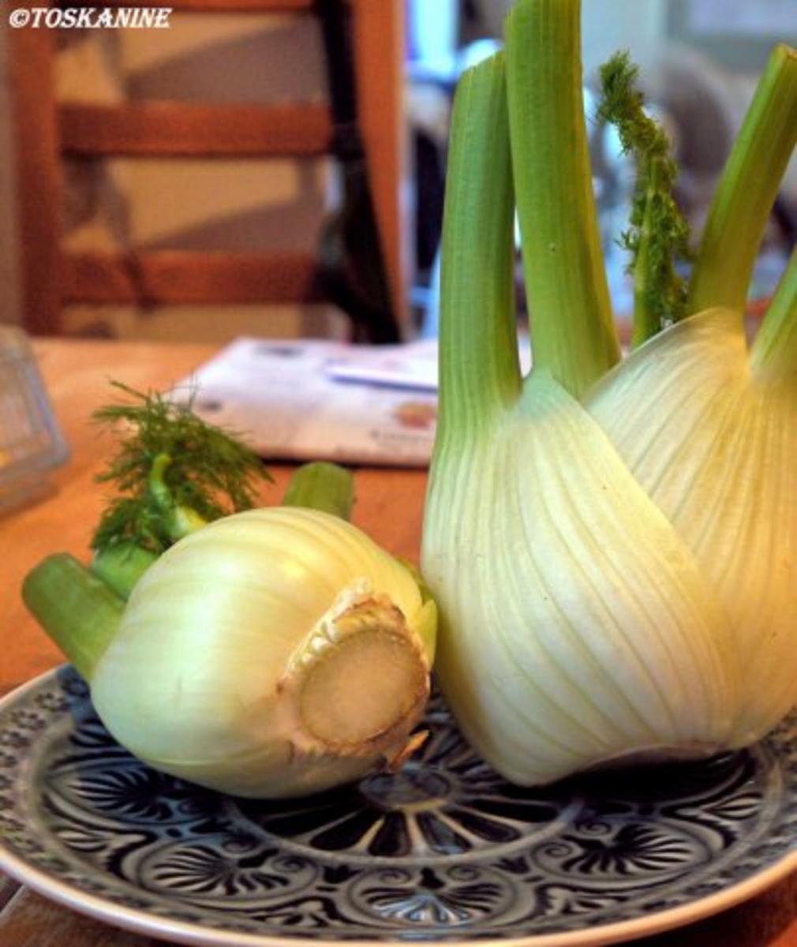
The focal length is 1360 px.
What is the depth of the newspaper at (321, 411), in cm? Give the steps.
Edge pixels: (170, 397), (437, 402)
Physical size ≈ 16.1 cm
Apparent size = √((437 − 170)² + (402 − 397)²) = 267 px
Depth = focal length × physical size / apparent size = 1360 × 16.1 / 267 = 82.0 cm
